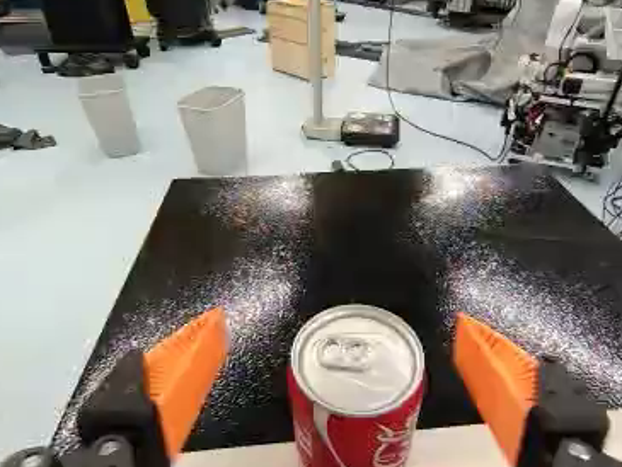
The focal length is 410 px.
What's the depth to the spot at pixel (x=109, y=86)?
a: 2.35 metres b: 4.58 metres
a: 2.35 metres
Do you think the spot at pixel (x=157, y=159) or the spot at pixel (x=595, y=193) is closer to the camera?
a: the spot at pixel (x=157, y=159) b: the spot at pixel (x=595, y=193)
b: the spot at pixel (x=595, y=193)
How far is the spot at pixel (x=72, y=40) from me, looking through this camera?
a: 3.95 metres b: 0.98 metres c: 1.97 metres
a: 3.95 metres
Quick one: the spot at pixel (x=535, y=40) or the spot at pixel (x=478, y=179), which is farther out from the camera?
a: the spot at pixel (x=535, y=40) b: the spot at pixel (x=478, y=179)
a: the spot at pixel (x=535, y=40)
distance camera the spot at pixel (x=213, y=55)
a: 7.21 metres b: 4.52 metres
b: 4.52 metres
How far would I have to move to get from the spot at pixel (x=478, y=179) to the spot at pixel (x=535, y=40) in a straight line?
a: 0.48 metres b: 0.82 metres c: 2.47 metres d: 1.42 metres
c: 2.47 metres
